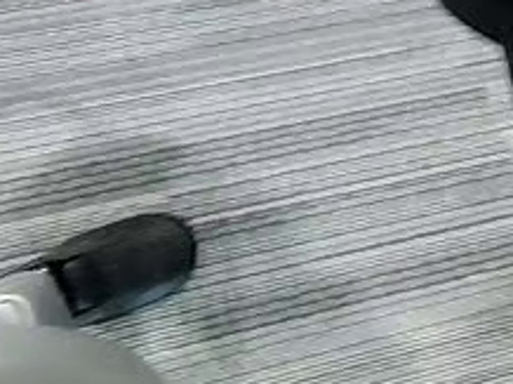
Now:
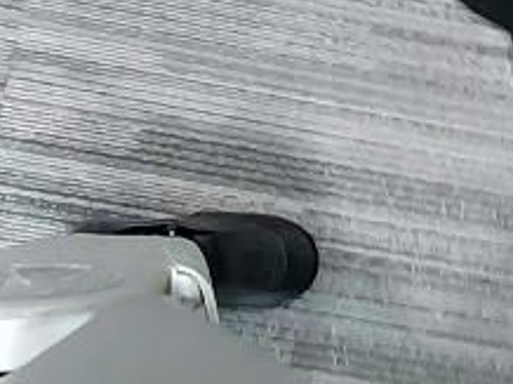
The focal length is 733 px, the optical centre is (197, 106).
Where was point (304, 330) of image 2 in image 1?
[205, 309]
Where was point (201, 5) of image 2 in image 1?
[1, 46]
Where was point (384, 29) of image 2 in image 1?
[181, 6]
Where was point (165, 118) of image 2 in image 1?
[5, 166]
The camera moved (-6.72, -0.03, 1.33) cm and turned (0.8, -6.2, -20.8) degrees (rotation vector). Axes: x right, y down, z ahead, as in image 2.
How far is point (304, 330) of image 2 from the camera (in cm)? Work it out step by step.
Same point in image 1: (205, 309)
Lens distortion: small
With the camera's turn undone = (205, 309) rotated by (-0.8, 6.2, 20.8) degrees = (208, 324)
Disparity in x = 208 - 304 = -96 px
Pixels from centre = 208 - 197 = 11 px
Depth = (focal length × move right - pixels from centre × move ahead) / disparity = (733 × (-6.72) - 11 × 1.33) / (-96) = (-4925.76 - 14.63) / (-96) = -4940.39 / (-96) = 51.5 cm
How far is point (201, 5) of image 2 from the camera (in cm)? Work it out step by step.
Same point in image 1: (1, 46)
Lens distortion: small
With the camera's turn undone = (1, 46) rotated by (-0.8, 6.2, 20.8) degrees = (114, 7)
Disparity in x = 114 - 201 = -87 px
Pixels from centre = 114 - 197 = -83 px
Depth = (focal length × move right - pixels from centre × move ahead) / disparity = (733 × (-6.72) - (-83) × 1.33) / (-87) = (-4925.76 - (-110.39)) / (-87) = -4815.37 / (-87) = 55.3 cm
